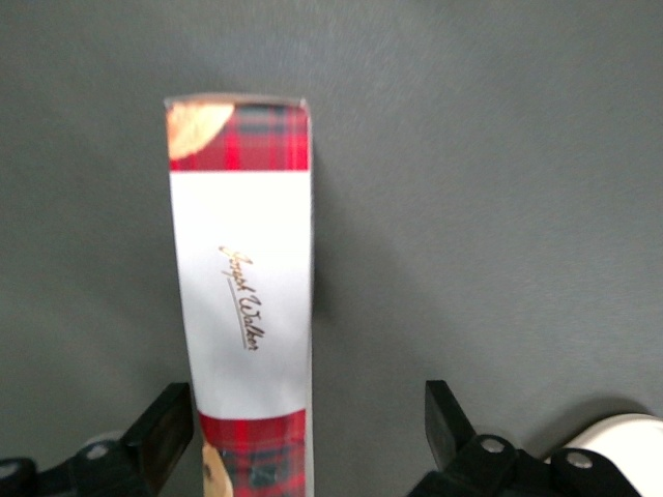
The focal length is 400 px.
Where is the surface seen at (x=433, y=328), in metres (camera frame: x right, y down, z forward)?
(0.052, 0.039, 0.212)

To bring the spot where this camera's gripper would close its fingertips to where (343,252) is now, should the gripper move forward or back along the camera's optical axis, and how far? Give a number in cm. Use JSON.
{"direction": "forward", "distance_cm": 3.8}

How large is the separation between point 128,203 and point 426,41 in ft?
0.53

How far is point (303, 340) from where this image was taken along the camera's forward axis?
0.12m

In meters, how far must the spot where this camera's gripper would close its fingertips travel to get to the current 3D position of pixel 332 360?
0.05

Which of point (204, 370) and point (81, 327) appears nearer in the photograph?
point (204, 370)

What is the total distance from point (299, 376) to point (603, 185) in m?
0.18

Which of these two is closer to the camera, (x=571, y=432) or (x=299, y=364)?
(x=299, y=364)

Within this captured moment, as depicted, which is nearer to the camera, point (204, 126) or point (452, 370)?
point (204, 126)

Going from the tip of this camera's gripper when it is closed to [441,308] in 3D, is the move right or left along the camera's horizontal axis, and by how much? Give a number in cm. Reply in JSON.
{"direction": "right", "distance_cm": 6.8}

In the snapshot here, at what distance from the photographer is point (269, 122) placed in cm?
10.0

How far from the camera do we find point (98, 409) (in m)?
0.22

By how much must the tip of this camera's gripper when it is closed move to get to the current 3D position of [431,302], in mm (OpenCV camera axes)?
(63, -27, 45)

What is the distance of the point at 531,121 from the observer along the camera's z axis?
19.0 centimetres

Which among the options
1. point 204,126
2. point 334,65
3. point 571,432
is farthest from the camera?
point 571,432

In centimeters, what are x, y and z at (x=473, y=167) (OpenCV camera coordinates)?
(6.8, -4.2, 19.5)

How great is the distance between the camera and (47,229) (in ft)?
0.65

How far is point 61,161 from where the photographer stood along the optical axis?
0.19 metres

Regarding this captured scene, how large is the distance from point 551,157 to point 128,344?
0.23 m

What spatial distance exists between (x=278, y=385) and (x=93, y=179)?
0.15m

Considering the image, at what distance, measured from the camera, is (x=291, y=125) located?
10.2 cm

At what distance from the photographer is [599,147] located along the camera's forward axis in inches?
7.58

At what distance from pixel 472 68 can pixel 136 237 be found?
18.1 cm

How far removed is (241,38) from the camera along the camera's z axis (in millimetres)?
179

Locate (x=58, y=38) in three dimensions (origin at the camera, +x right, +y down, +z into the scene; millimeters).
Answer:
(-123, -96, 179)

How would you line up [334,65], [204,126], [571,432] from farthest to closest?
[571,432] → [334,65] → [204,126]
